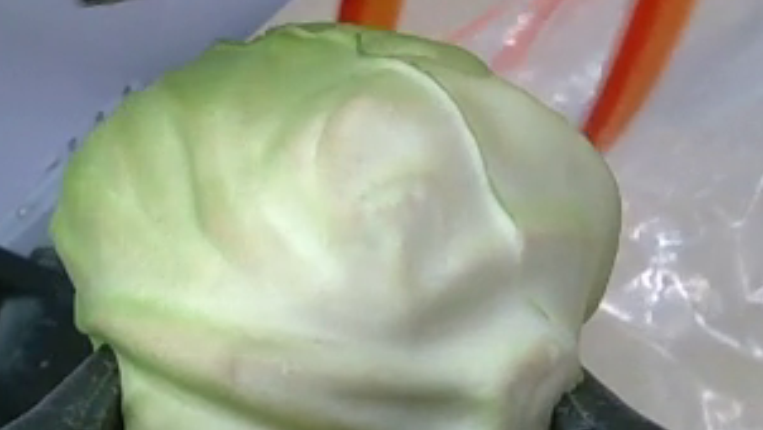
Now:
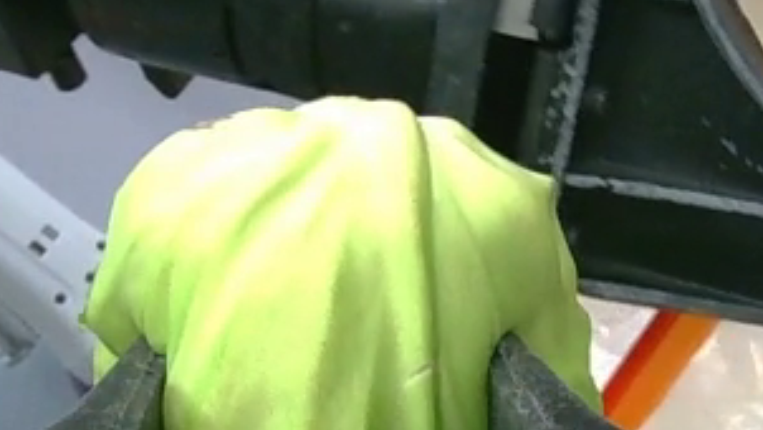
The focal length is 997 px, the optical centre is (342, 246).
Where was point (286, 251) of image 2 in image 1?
moved
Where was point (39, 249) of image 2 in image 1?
out of view
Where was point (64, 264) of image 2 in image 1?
out of view
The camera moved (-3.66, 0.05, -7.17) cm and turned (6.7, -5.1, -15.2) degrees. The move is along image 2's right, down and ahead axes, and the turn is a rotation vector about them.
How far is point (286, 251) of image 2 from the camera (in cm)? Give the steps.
In image 1: it moved, so can't triangulate
Depth ~ 12.4 cm
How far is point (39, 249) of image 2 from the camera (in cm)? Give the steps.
In image 1: out of view, so can't triangulate
Depth ~ 48.2 cm
